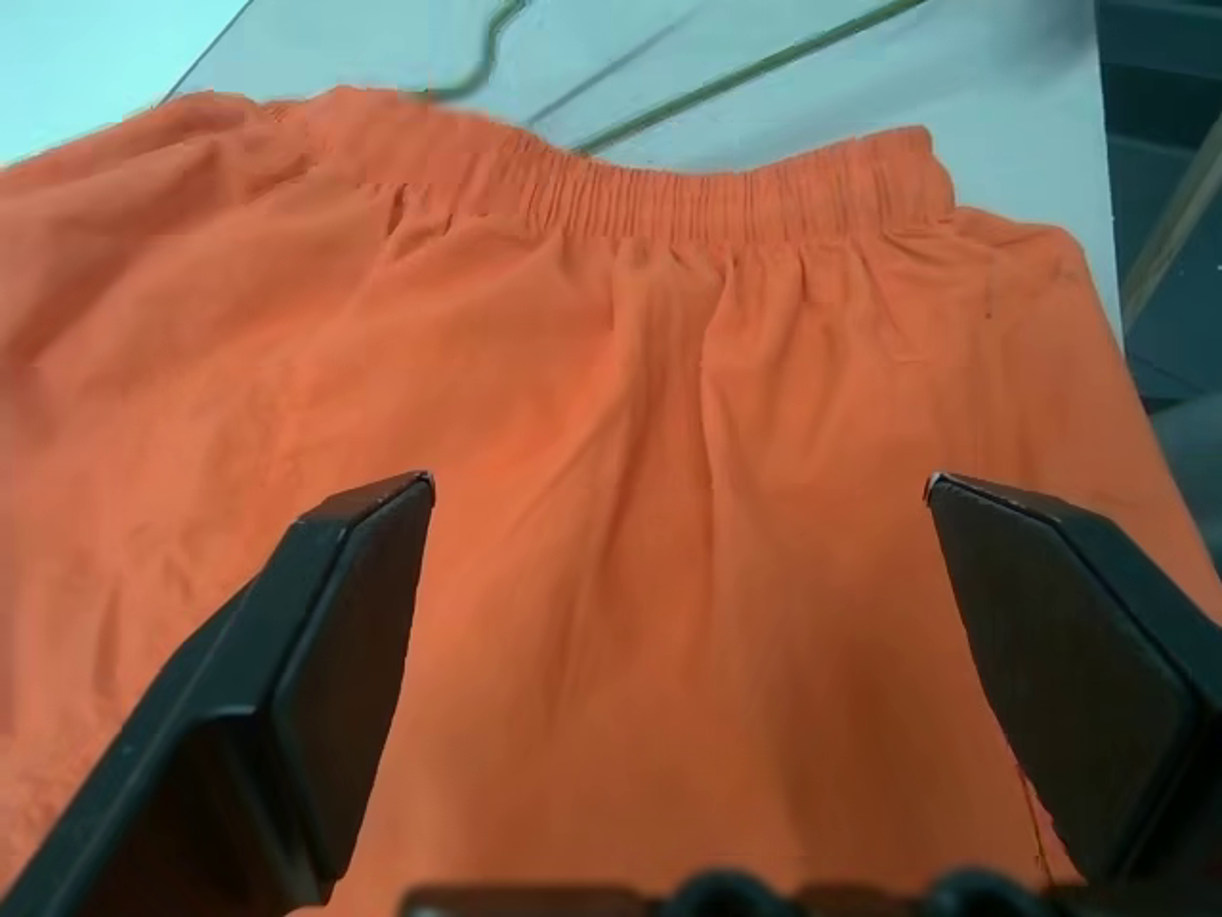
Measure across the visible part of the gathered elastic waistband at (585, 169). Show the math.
Real span ≈ 19.2 cm
Edge pixels: (312, 150), (950, 195)
Span in pixels = √((950 - 312)² + (195 - 150)²) = 640 px
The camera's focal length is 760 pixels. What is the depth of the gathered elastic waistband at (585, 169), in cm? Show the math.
Depth = focal length × real span / span in pixels = 760 × 19.2 / 640 = 22.8 cm
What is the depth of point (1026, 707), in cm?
8.2
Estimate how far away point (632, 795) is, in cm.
15.6
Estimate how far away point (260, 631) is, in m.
0.065
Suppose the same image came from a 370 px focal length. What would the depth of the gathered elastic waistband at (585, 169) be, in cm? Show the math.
Depth = focal length × real span / span in pixels = 370 × 19.2 / 640 = 11.1 cm
